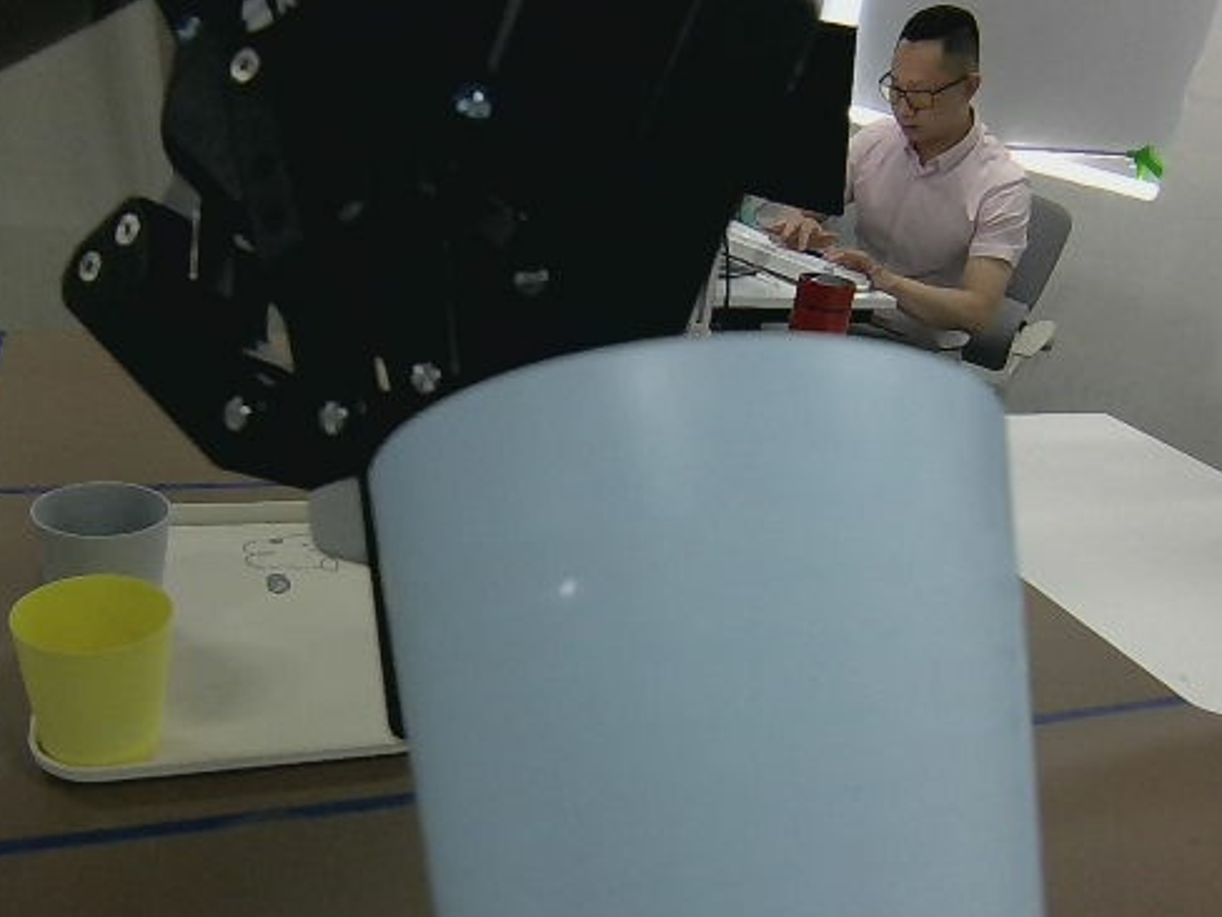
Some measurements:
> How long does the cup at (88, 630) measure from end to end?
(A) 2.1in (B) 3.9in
(B)
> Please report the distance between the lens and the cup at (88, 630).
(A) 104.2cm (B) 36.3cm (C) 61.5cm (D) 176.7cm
(C)
